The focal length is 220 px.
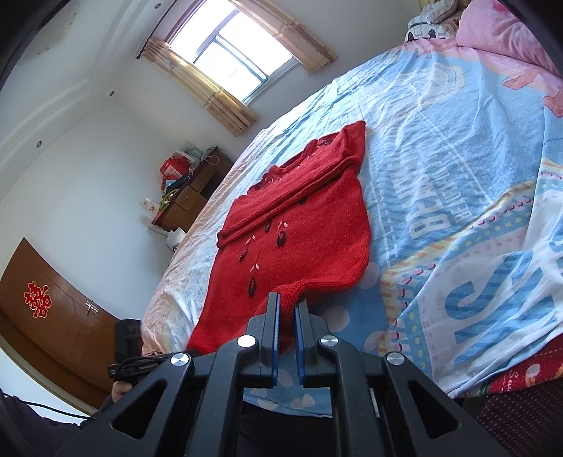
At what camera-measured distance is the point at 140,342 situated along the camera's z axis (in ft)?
1.042

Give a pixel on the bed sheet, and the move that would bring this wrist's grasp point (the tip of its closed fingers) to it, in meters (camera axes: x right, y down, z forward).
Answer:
(457,175), offset (0.179, -0.104, 0.032)

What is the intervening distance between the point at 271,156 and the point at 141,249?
1977 millimetres

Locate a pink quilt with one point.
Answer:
(510, 42)

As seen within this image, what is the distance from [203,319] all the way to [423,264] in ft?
1.233

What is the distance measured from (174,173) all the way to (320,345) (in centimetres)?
277.2

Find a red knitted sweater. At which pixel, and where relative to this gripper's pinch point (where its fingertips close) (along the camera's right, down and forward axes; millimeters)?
(299,238), offset (21, -40, 170)

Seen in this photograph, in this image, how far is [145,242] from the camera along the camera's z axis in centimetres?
203.2

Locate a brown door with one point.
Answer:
[52, 299]

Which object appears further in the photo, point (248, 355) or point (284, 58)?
point (284, 58)

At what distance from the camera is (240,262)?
387 millimetres

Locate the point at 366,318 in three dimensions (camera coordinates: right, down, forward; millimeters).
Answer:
(77, 73, 184)

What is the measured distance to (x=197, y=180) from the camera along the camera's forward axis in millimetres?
2167

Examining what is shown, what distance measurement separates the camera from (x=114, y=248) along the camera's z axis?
173.2 centimetres

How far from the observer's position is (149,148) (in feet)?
7.598

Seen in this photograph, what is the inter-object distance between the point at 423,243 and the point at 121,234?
2.505 meters

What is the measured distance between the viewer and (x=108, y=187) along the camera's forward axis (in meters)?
1.808

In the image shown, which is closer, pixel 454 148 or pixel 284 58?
pixel 454 148

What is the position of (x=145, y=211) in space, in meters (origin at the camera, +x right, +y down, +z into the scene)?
(-1.603, -0.345, 2.114)

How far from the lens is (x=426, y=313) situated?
14.4 cm

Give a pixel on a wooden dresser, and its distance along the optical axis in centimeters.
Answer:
(190, 197), 204.2 centimeters
